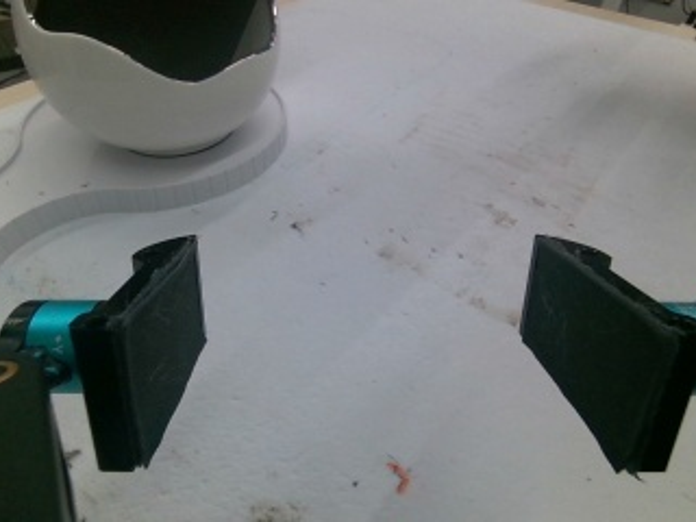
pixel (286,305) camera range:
217 mm
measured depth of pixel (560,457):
177 mm
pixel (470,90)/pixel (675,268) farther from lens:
Pixel (470,90)
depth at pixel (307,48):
426 mm
